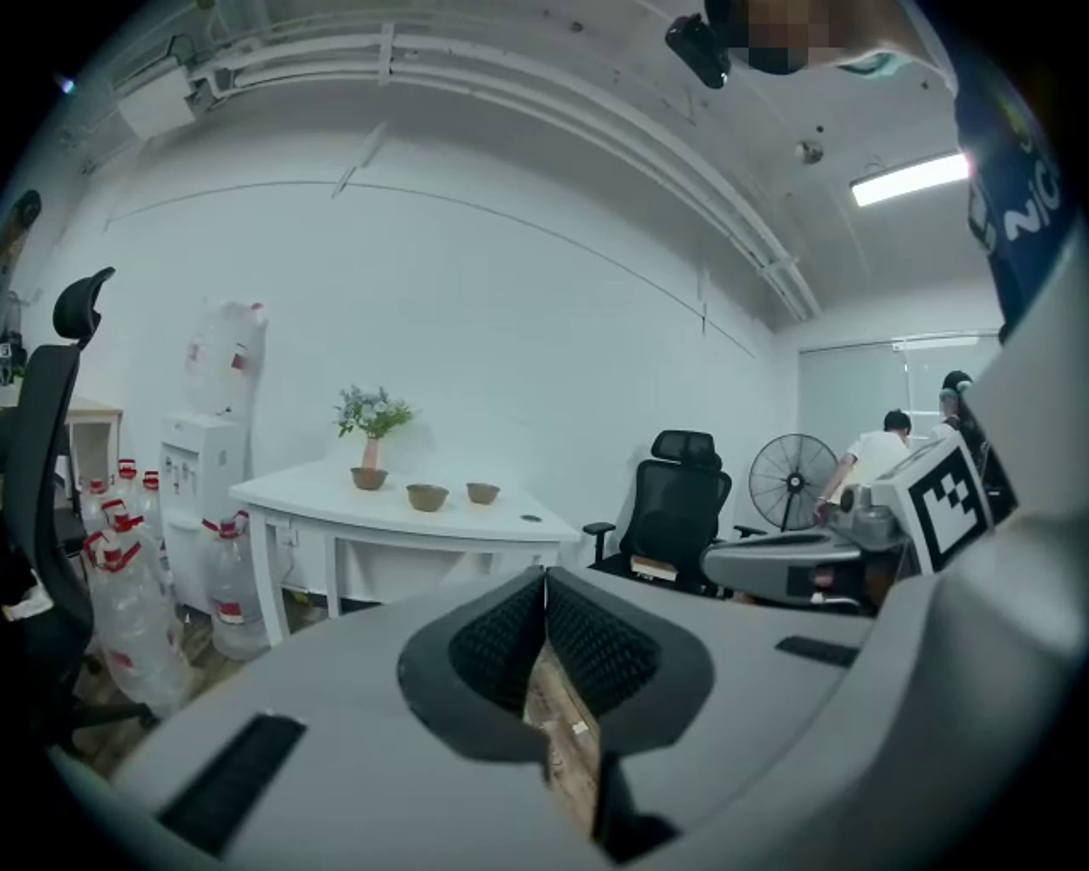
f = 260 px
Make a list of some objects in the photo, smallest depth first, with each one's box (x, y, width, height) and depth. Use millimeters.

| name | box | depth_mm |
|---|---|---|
| brown bowl | [407, 485, 41, 27] | 612 |
| brown bowl | [351, 468, 37, 24] | 652 |
| brown bowl | [466, 483, 34, 22] | 800 |
| green plant | [335, 384, 80, 55] | 804 |
| pink vase | [362, 437, 17, 33] | 875 |
| black office chair | [584, 430, 148, 169] | 1269 |

